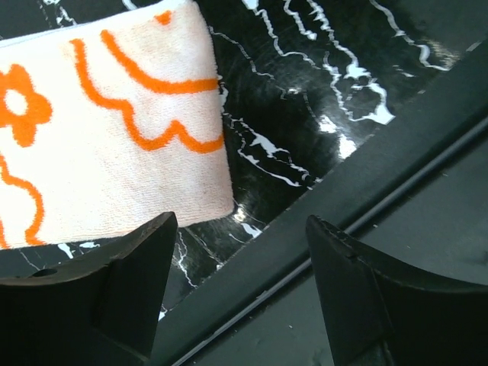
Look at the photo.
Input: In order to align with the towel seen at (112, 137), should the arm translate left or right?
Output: Left
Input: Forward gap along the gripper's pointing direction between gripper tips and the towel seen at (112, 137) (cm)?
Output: Roughly 5.6 cm
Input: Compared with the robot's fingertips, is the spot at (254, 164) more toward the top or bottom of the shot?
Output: Top
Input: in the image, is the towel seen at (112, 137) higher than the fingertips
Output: Yes
